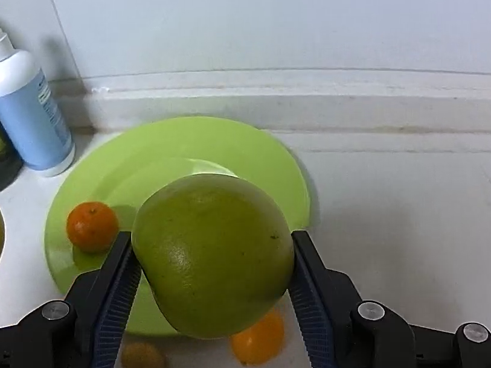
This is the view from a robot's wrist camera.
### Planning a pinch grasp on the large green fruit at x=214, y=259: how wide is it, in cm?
4.2 cm

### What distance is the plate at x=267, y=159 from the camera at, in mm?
320 mm

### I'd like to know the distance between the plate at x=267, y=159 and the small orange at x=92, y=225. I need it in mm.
156 mm

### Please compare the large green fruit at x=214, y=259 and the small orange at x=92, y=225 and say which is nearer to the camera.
the large green fruit

